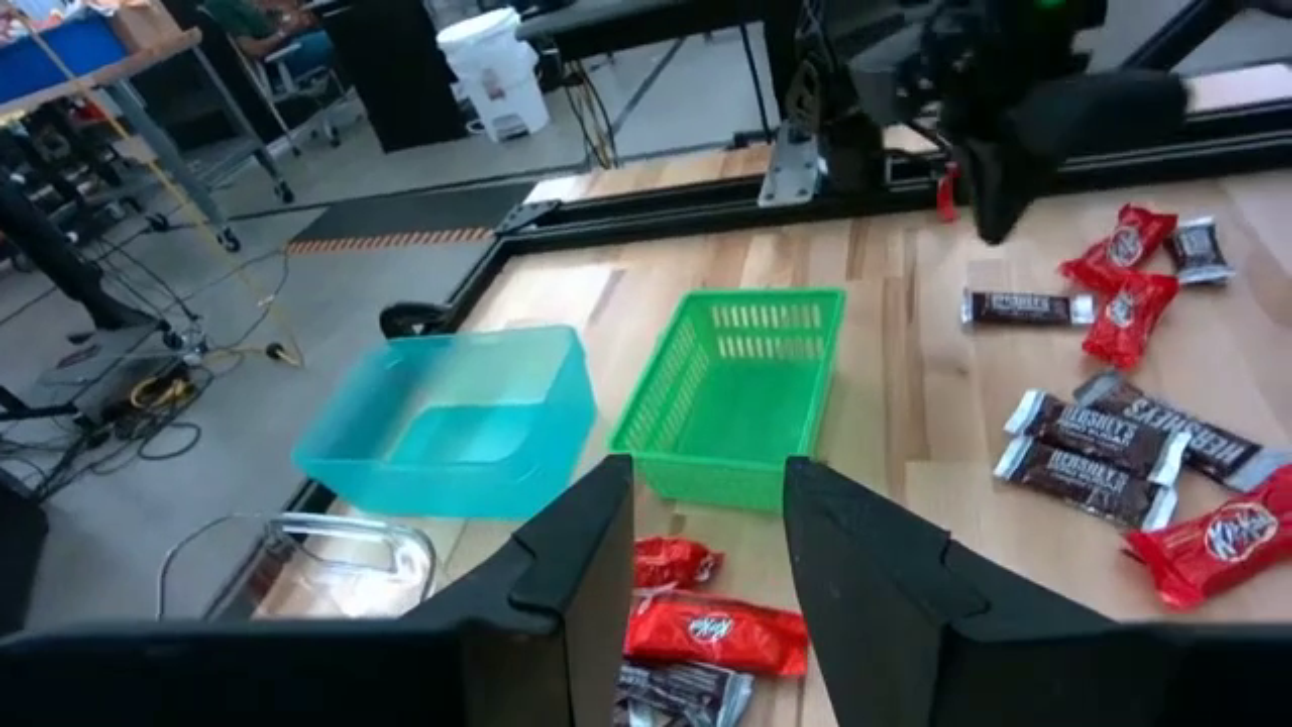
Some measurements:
**If a printed copy of the photo were rotated by 180 degrees once, where would the teal bin at x=447, y=435 be, left or right? Answer in JSON.**
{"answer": "right"}

**Suppose the lens faces south horizontally: is the teal bin at x=447, y=435 more to the east or west of the image centre? Answer in JSON.**
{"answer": "east"}

